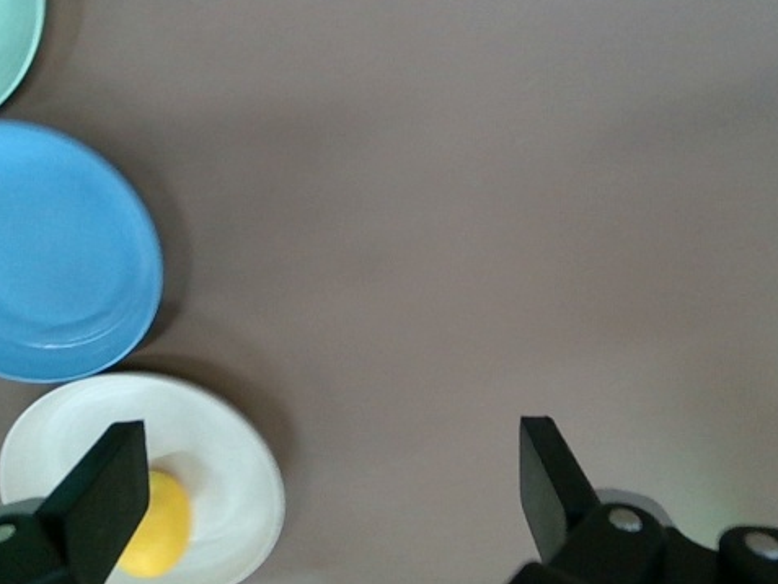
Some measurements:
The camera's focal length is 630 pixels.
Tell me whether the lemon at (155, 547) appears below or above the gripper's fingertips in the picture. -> In the picture, the lemon at (155, 547) is below the gripper's fingertips.
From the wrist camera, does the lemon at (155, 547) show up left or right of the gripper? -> From what I can see, left.
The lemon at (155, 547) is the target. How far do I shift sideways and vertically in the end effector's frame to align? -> Shift 6.1 in to the left and 9.5 in down.
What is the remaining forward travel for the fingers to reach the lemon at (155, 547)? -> The lemon at (155, 547): 11.4 in.
